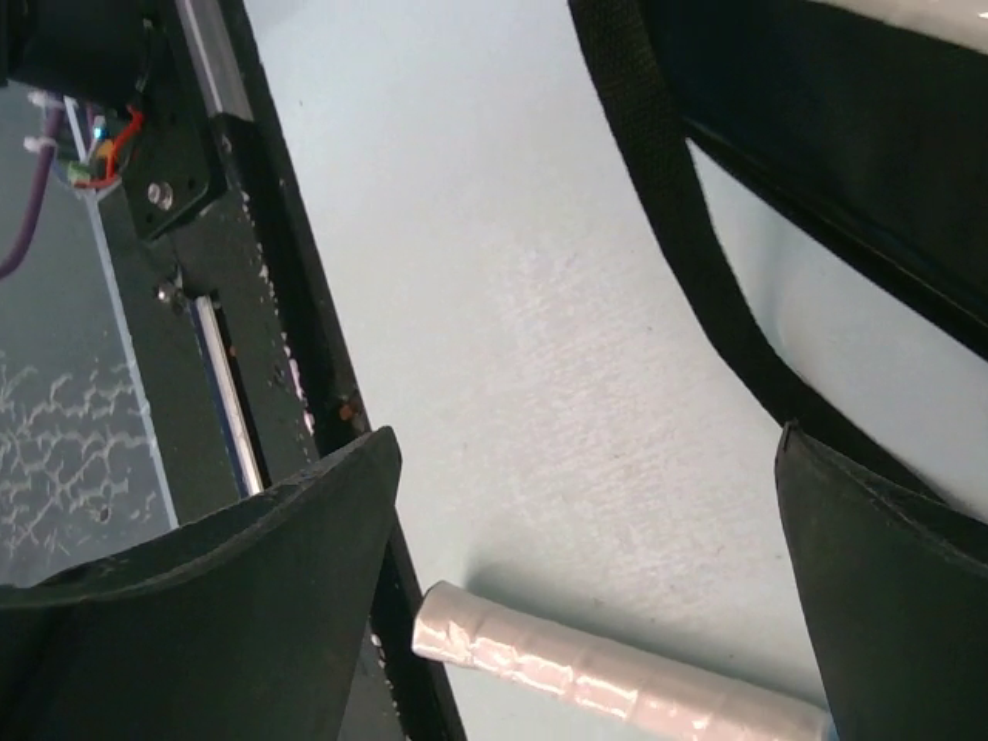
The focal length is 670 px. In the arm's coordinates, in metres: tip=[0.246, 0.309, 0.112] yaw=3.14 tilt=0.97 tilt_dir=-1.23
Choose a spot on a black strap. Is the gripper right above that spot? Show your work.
Black strap: pixel (797, 400)
Spot straight below the gripper: (712, 415)
Error right in the picture ≈ 0.030 m
Error up in the picture ≈ 0.006 m
Picture right, in the arm's axes = (cos(yaw), sin(yaw)) = (cos(3.14), sin(3.14)) = (-1.000, 0.002)
Picture up, in the arm's axes = (-sin(yaw), cos(yaw)) = (-0.002, -1.000)
Move = error right · picture right + error up · picture up = 0.030 · (-1.000, 0.002) + 0.006 · (-0.002, -1.000) = (-0.030, -0.006) m
Target = tip + move = (0.246, 0.309) + (-0.030, -0.006) = (0.216, 0.303) m
Distance to move = √((-0.030)² + (-0.006)²) = 0.031 m
Lined up (within 0.02 m)? 0.031 ≥ 0.02, so no
